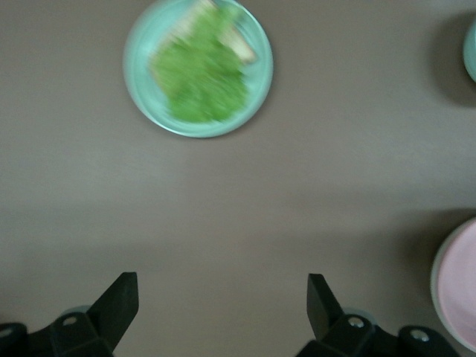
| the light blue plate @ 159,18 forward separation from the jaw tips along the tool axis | 26 centimeters |
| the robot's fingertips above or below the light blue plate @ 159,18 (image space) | below |
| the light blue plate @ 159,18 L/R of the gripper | left |
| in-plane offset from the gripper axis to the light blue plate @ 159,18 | left by 10 centimeters / up by 27 centimeters |
